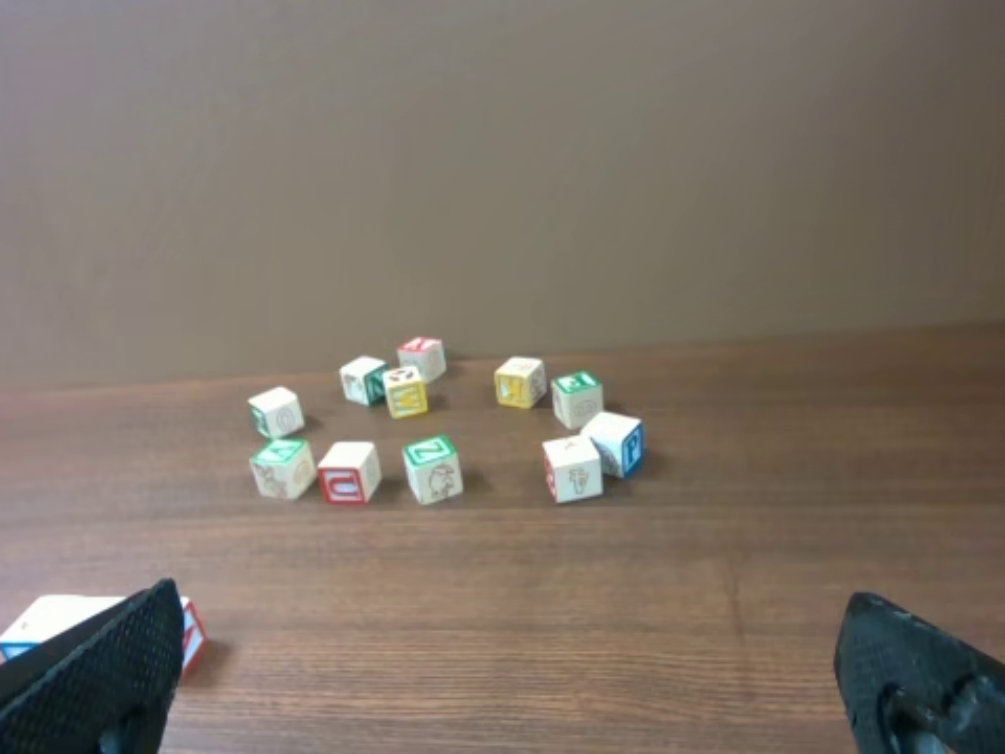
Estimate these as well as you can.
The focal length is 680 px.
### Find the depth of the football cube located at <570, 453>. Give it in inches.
17 in

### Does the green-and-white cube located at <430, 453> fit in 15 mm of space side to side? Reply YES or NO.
NO

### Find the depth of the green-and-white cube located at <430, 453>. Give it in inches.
17 in

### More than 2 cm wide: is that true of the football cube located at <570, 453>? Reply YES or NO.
YES

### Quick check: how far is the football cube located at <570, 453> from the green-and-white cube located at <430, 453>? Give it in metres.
0.09 m

